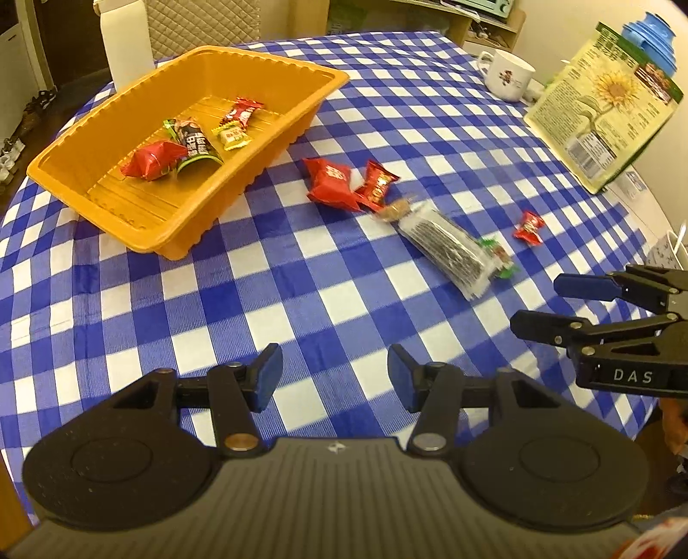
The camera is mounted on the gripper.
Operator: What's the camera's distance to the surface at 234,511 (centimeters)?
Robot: 4.0 centimeters
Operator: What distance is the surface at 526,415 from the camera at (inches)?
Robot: 2.4 inches
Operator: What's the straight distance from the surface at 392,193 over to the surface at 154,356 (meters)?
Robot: 0.242 meters
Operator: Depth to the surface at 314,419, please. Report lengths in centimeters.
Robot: 18.3 centimeters
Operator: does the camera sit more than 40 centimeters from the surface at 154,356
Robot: No
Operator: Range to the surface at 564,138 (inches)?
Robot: 15.3 inches
